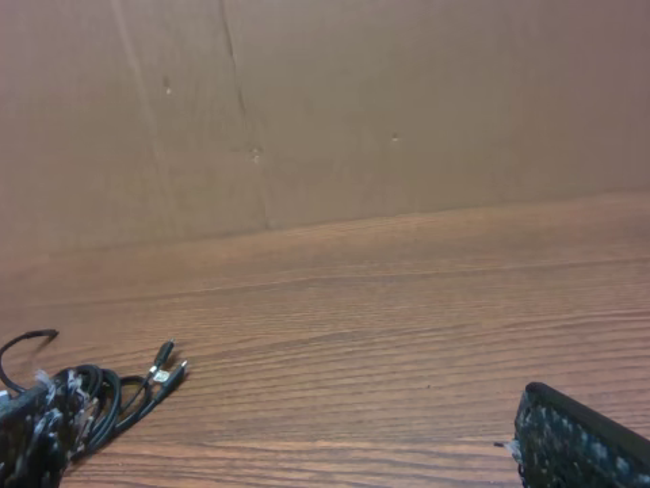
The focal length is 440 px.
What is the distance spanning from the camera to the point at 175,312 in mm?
487

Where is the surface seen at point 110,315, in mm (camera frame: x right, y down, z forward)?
(-254, 84, 507)

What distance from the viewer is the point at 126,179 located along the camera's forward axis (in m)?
0.64

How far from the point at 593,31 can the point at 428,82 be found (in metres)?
0.19

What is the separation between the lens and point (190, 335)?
1.457ft

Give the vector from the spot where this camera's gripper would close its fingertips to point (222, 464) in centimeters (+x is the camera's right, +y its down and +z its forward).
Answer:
(-6.6, 11.8, 20.5)

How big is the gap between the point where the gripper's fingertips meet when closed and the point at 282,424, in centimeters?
25.1

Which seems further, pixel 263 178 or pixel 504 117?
pixel 263 178

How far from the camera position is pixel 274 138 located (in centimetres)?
59.8

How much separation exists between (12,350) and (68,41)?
40.0 centimetres

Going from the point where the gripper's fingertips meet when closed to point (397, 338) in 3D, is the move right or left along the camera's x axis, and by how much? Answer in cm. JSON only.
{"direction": "right", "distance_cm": 6.8}

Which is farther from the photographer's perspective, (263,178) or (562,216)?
(263,178)

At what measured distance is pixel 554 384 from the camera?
319 millimetres

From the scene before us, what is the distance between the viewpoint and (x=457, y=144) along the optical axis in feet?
1.90

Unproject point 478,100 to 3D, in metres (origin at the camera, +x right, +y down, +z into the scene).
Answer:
(0.192, -0.179, 0.556)

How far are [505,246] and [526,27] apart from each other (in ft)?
0.84

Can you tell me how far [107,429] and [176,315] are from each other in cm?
16.8

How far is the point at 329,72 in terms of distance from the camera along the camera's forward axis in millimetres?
556

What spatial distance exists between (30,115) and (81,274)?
24.2 centimetres

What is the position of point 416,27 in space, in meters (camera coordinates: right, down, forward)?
(0.109, -0.258, 0.527)

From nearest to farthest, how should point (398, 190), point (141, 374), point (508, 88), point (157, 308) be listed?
point (141, 374) < point (157, 308) < point (508, 88) < point (398, 190)

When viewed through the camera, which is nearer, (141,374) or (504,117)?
(141,374)

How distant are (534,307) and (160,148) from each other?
1.683 feet

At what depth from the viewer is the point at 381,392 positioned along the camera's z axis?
0.34 meters

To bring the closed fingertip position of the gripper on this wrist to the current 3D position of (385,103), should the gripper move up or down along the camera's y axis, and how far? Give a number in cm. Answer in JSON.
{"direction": "up", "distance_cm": 21.4}

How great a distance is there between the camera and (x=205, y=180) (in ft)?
2.08

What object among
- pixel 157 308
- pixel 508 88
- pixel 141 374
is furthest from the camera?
pixel 508 88
